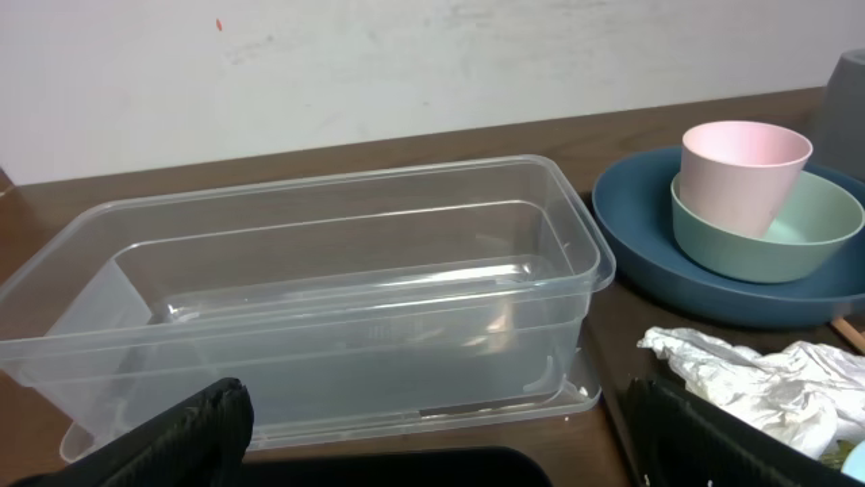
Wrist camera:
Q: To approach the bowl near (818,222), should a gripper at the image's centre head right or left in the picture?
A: right
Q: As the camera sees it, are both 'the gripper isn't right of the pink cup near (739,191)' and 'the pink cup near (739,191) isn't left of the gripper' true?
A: yes
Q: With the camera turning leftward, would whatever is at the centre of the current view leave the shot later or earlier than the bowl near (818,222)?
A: later
